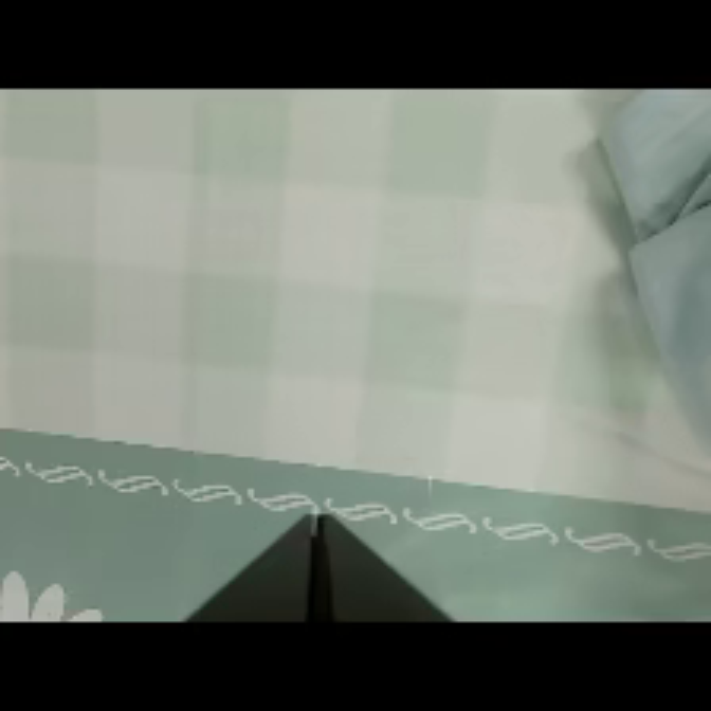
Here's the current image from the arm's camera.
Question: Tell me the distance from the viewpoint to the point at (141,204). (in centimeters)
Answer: 31.2 centimeters

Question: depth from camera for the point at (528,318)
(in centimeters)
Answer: 30.6 centimeters

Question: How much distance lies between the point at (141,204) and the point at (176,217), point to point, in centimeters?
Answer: 1.6 centimeters

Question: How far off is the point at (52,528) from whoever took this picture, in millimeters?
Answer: 352 millimeters

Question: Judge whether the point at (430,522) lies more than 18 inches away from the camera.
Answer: No

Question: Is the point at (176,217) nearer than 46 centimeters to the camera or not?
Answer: Yes

